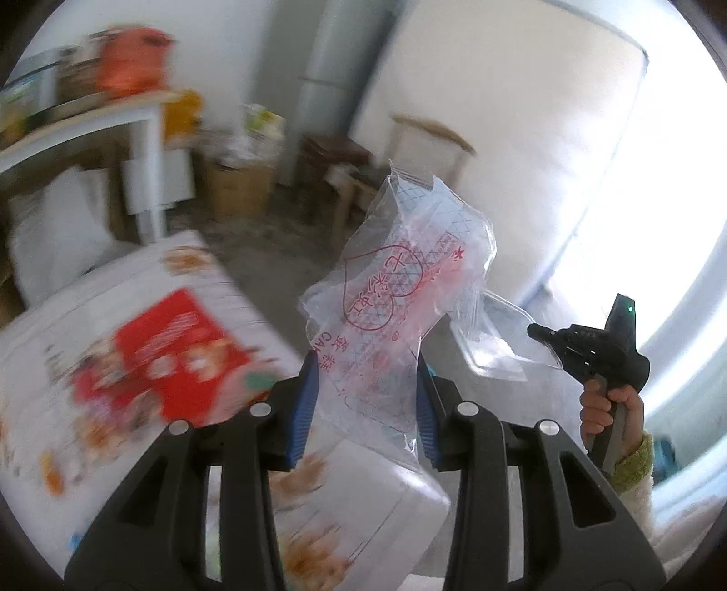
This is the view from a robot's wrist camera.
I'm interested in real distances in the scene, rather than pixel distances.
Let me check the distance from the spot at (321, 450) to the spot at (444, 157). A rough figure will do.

56 in

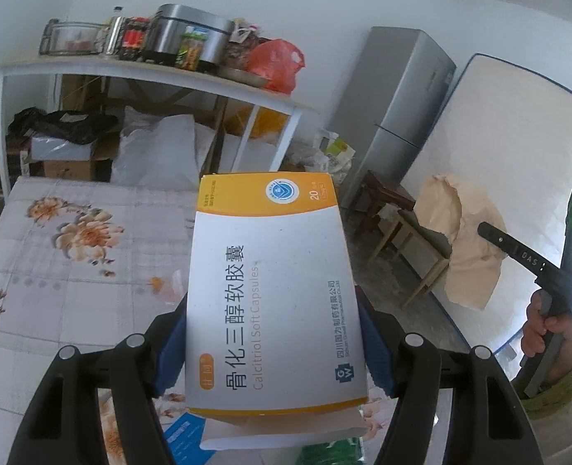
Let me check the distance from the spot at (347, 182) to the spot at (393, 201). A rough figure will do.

21 in

